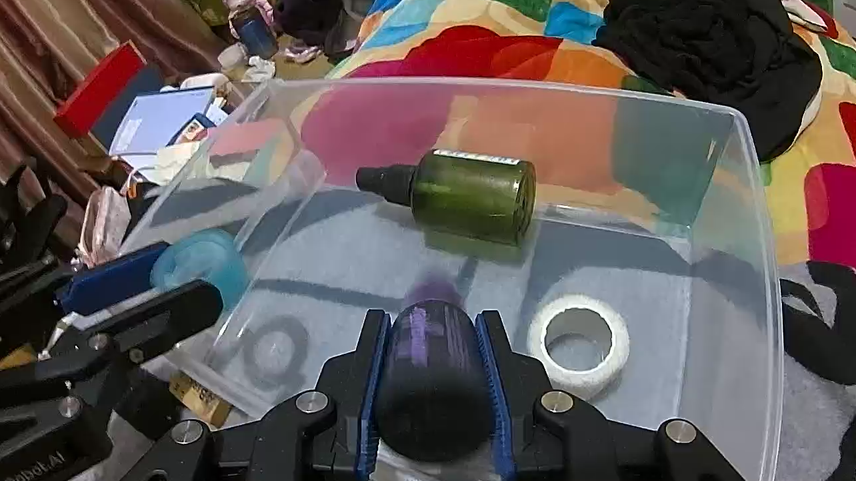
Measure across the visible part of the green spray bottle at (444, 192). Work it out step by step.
True size ≈ 4.0 cm
Endpoints: (438, 231), (451, 151)
Size in the image = √((451 − 438)² + (231 − 151)²) = 81 px
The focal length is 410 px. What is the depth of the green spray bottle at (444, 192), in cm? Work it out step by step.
Distance = focal length × true size ÷ size in the image = 410 × 4.0 ÷ 81 = 20.2 cm
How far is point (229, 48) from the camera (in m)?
0.915
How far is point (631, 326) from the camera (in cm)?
16.2
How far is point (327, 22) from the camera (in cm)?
83.3
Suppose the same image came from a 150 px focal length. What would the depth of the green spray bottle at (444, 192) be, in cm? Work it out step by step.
Distance = focal length × true size ÷ size in the image = 150 × 4.0 ÷ 81 = 7.4 cm
